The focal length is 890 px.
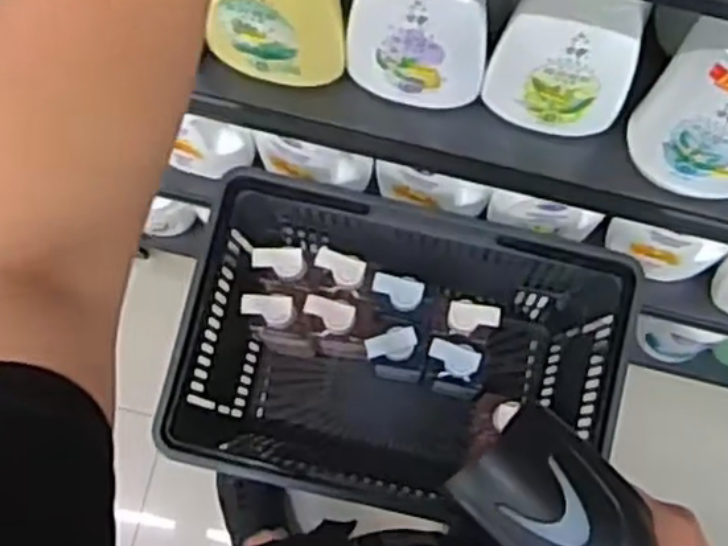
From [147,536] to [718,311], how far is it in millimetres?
1061

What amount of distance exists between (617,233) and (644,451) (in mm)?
1082

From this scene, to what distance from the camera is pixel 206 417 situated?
107.6 centimetres

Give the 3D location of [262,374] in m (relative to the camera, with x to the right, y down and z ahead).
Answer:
(-0.137, 0.139, 1.207)

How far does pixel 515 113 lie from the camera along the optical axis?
74.8cm

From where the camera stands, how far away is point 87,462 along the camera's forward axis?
32.7 centimetres

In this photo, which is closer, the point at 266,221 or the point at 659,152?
the point at 659,152

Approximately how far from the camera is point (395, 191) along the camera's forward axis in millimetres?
1041

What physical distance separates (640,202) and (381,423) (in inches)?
21.17

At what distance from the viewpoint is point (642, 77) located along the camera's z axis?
0.708m

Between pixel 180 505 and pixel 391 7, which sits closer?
pixel 391 7

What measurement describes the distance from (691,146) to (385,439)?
644mm

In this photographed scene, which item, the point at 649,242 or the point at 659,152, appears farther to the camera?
the point at 649,242

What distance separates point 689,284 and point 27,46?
90.1cm

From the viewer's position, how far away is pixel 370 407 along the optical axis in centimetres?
119.6

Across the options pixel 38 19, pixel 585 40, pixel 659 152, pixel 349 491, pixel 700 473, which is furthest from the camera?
pixel 700 473

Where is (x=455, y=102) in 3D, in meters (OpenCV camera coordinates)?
(0.076, -0.139, 0.752)

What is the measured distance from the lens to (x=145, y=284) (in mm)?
1723

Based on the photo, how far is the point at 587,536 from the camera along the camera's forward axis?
0.394 metres

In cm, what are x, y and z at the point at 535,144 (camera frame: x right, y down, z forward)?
(14.6, -10.7, 76.7)

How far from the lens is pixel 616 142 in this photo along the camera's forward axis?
2.459 feet

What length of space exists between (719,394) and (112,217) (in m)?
1.732

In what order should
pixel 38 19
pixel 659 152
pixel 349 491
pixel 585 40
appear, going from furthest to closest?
pixel 349 491 → pixel 659 152 → pixel 585 40 → pixel 38 19
